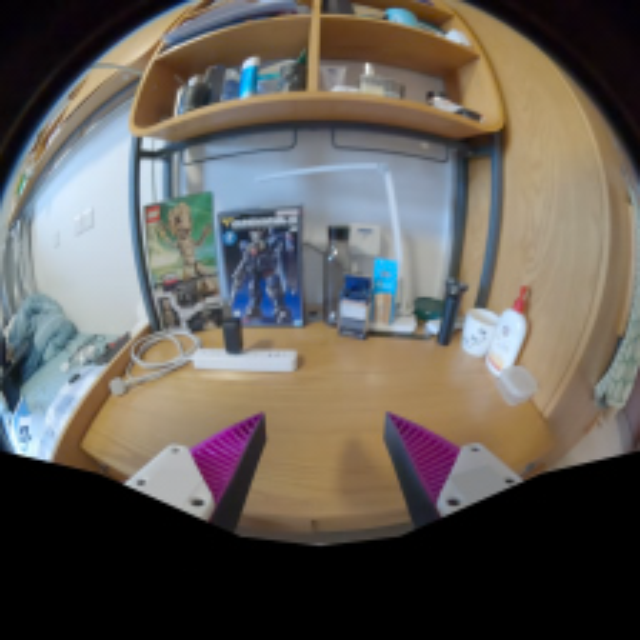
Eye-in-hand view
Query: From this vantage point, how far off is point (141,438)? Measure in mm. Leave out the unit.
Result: 304
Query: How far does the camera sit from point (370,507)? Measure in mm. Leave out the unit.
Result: 242
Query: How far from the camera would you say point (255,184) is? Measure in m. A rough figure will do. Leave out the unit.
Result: 0.63
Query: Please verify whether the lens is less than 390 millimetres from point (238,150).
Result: no
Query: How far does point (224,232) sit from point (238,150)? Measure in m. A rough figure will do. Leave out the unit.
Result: 0.30
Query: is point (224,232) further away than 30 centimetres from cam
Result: yes
